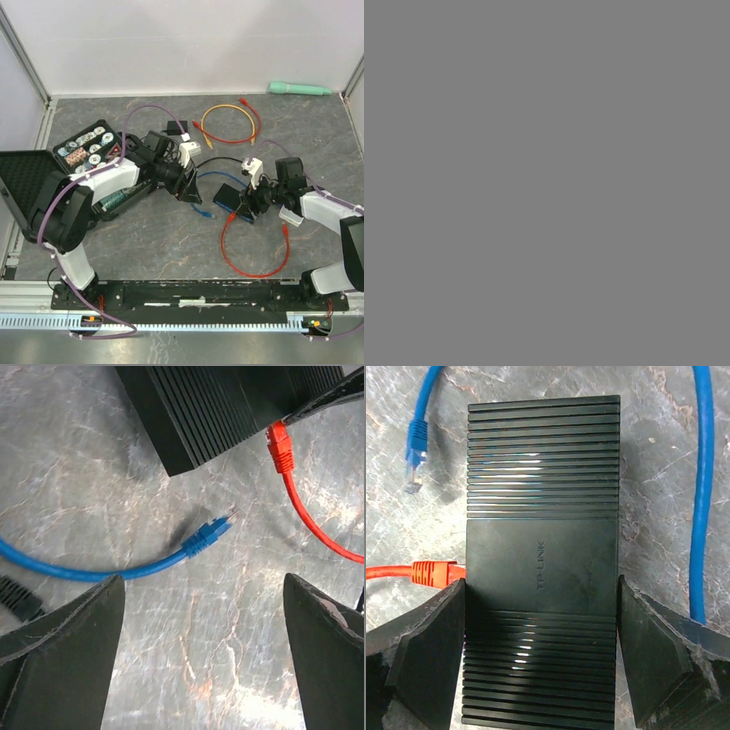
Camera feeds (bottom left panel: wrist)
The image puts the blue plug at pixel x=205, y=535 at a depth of 21.8 cm.
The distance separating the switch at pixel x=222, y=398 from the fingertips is 9.8 cm.
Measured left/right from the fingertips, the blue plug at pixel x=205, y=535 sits 0.1 cm to the right.
